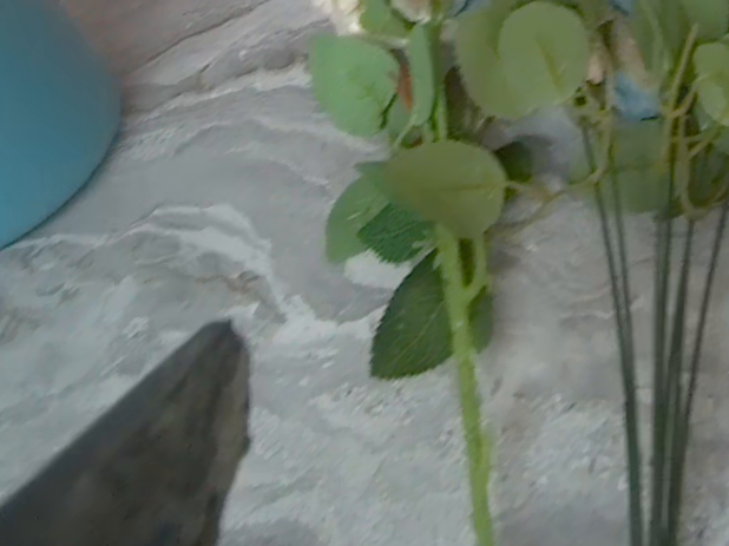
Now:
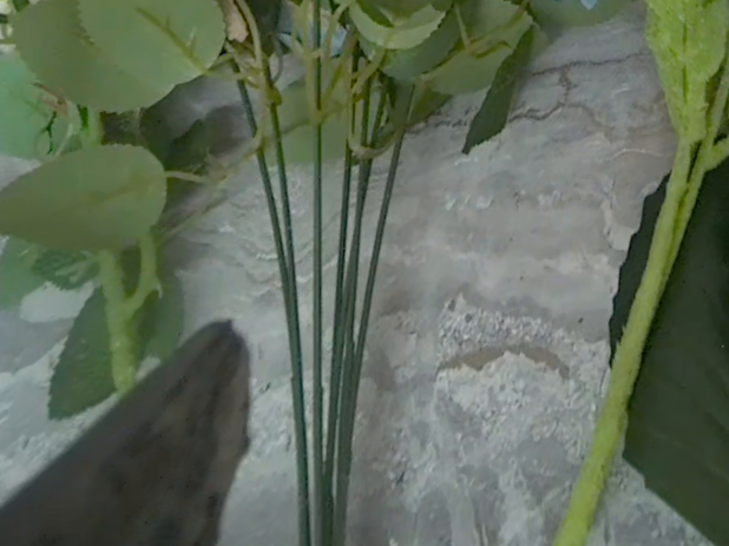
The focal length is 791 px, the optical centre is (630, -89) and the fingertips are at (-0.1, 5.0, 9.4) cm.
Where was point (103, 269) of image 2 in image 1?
[442, 253]
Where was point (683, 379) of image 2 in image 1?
out of view
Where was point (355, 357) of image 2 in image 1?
[669, 402]
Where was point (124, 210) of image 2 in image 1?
[473, 205]
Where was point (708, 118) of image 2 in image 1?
out of view
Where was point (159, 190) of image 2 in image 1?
[498, 195]
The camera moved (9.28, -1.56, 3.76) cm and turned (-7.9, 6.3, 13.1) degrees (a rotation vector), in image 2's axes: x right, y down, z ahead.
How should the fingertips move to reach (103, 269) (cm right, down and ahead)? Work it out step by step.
Match in image 1: (442, 253)
Lens distortion: small
Without the rotation = (442, 253) rotated by (7.9, -6.3, -13.1) degrees = (430, 180)
Shift in x = 430 − 103 = 327 px
Pixels from centre = 430 − 630 = -200 px
Depth = (focal length × move right − pixels from centre × move ahead) / shift = (791 × 9.28 − (-200) × 3.76) / 327 = (7340.48 − (-752)) / 327 = 8092.48 / 327 = 24.7 cm
Right of the camera ≈ -16.4 cm
Down from the camera ≈ 10.5 cm
From the fingertips = (right, down, depth) − fingertips = (-16.4, 10.5, 24.7) − (-0.1, 5.0, 9.4) = (-16.3, 5.5, 15.3) cm
Between the fingers? no
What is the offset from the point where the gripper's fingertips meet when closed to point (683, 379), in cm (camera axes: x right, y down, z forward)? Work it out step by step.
Match in image 1: out of view, so can't triangulate
Estimated depth ≈ 21.0 cm
Right of the camera ≈ 1.4 cm
Down from the camera ≈ 11.7 cm
From the fingertips = (right, down, depth) − fingertips = (1.4, 11.7, 21.0) − (-0.1, 5.0, 9.4) = (1.5, 6.7, 11.6) cm
Between the fingers? no
